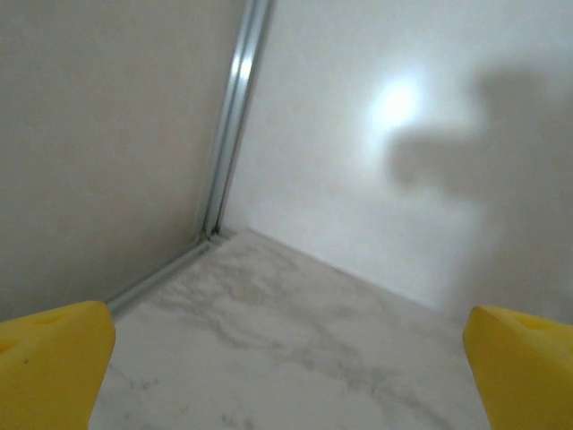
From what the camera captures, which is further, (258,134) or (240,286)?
(258,134)

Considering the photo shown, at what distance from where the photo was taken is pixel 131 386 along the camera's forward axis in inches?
11.50

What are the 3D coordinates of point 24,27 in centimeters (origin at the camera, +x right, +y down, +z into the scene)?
(-18.1, -12.9, 24.1)

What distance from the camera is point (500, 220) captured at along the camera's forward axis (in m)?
0.475

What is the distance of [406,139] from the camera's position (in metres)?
0.488

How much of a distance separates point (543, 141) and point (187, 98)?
0.453 meters

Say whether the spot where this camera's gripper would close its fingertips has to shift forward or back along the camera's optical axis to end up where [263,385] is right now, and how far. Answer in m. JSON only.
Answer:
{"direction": "forward", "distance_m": 0.233}

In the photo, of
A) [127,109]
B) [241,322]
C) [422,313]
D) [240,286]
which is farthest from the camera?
[422,313]

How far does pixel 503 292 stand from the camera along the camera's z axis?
1.642 feet

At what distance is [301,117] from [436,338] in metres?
0.371

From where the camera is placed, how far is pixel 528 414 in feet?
0.233

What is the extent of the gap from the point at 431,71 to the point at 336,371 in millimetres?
386

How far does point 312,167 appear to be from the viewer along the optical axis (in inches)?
21.61

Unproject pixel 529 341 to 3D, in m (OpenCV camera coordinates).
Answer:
(0.050, 0.026, 0.071)

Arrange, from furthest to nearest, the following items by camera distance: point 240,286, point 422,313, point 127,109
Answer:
1. point 422,313
2. point 240,286
3. point 127,109

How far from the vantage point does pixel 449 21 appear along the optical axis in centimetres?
43.0

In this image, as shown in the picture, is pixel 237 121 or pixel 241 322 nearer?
pixel 241 322

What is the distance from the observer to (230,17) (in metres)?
0.471

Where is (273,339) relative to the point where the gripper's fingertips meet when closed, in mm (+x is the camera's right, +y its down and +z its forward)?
(-14, 108, 287)

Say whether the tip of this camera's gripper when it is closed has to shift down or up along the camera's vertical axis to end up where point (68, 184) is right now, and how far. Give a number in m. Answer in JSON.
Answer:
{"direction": "up", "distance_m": 0.057}

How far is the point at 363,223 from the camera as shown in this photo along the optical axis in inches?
21.46

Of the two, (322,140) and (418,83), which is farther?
(322,140)

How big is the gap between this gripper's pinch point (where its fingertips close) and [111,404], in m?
0.257

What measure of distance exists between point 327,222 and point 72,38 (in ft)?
1.327

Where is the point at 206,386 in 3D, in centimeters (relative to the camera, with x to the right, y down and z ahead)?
(-7.1, 15.5, 31.2)

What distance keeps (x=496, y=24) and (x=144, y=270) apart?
54.4 centimetres

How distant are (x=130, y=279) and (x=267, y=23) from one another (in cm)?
40.6
